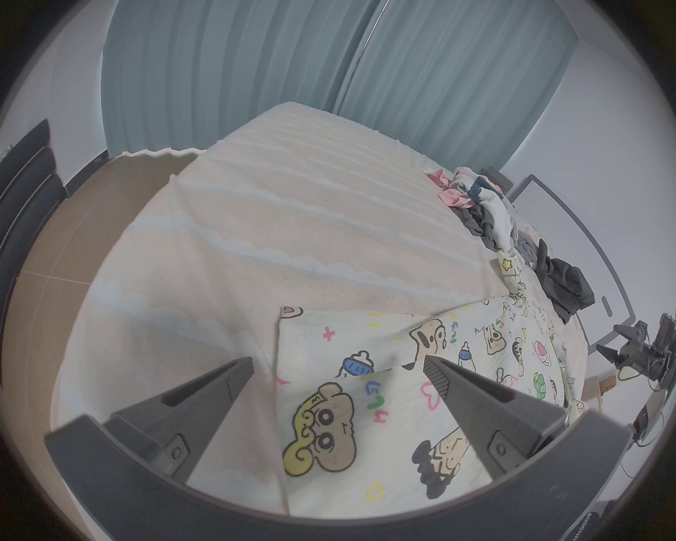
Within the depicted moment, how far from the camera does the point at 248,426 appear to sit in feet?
0.224

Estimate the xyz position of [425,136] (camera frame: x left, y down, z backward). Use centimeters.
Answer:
(-65.1, -99.7, -108.4)

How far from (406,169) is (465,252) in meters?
0.329

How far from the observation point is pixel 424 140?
3.663 feet

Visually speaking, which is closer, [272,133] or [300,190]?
[300,190]

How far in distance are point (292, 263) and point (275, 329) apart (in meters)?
0.056

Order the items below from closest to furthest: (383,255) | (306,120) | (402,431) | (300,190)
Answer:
(402,431)
(383,255)
(300,190)
(306,120)

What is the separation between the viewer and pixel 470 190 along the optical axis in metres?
0.416

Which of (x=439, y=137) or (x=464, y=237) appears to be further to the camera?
(x=439, y=137)

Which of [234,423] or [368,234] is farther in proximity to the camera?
[368,234]

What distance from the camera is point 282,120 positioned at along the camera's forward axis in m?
0.423

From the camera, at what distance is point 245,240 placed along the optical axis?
0.463 feet

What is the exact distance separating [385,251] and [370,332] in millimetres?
97

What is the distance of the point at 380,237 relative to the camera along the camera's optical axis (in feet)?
0.679

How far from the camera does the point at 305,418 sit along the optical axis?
80 millimetres

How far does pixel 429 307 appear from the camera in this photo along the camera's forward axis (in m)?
0.166

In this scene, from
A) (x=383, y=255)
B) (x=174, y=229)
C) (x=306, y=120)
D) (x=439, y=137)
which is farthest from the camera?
(x=439, y=137)

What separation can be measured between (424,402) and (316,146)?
1.451 feet

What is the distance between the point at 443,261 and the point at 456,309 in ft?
0.261

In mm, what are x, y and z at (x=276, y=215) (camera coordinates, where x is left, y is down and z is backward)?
(60, -55, -172)

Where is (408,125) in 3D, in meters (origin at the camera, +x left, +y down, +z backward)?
(-0.492, -1.014, -1.016)

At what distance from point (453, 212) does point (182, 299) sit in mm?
518

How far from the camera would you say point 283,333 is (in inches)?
4.22
